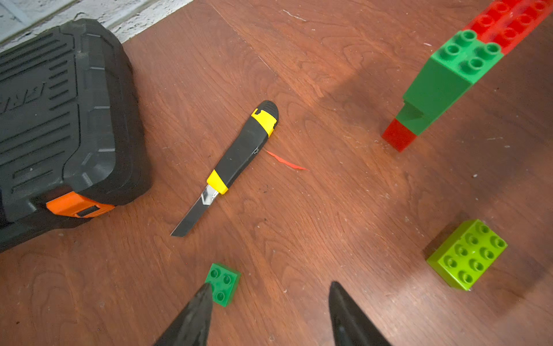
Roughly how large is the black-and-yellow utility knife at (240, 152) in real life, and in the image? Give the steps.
True size ≈ 20.4 cm
Edge pixels: (185, 234), (274, 104)
Apparent size = √((274 - 185)² + (234 - 104)²) = 158 px
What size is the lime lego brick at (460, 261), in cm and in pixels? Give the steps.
True size ≈ 6.6 cm
Edge pixels: (443, 279), (491, 230)
Apparent size = √((491 - 443)² + (279 - 230)²) = 69 px
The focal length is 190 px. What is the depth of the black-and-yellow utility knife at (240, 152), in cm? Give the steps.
Distance from the camera = focal length · true size / apparent size = 190 · 20.4 / 158 = 24.5 cm
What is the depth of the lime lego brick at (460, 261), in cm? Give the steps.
Distance from the camera = focal length · true size / apparent size = 190 · 6.6 / 69 = 18.2 cm
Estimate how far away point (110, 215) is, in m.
0.27
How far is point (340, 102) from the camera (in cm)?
28.6
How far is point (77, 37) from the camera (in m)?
0.27
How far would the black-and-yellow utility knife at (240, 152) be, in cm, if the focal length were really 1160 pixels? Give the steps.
Distance from the camera = focal length · true size / apparent size = 1160 · 20.4 / 158 = 149.8 cm
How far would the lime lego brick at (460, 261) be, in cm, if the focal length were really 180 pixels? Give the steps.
Distance from the camera = focal length · true size / apparent size = 180 · 6.6 / 69 = 17.2 cm
